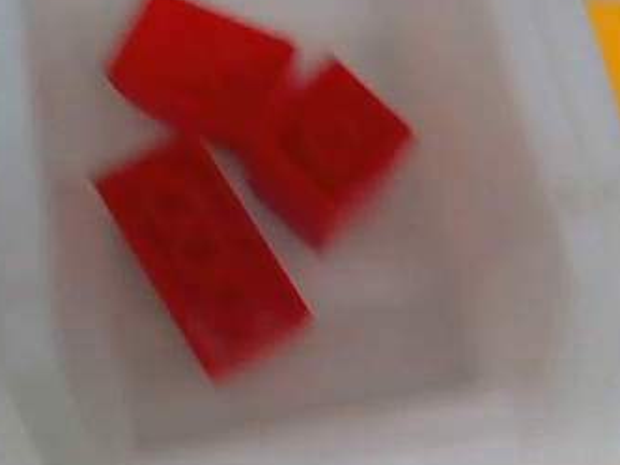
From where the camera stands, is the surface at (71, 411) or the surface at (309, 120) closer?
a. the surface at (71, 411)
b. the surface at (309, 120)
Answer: a. the surface at (71, 411)
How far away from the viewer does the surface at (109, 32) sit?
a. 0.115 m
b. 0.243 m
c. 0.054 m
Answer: b. 0.243 m
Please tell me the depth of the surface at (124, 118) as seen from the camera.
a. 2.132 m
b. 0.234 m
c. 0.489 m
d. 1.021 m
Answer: b. 0.234 m
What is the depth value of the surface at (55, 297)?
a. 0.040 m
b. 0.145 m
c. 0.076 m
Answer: b. 0.145 m
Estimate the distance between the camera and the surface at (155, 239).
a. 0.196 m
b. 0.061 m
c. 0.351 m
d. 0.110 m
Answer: a. 0.196 m
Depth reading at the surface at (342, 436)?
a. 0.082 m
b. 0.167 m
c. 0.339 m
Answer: b. 0.167 m
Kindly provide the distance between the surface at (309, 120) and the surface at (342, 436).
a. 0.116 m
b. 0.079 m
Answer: b. 0.079 m
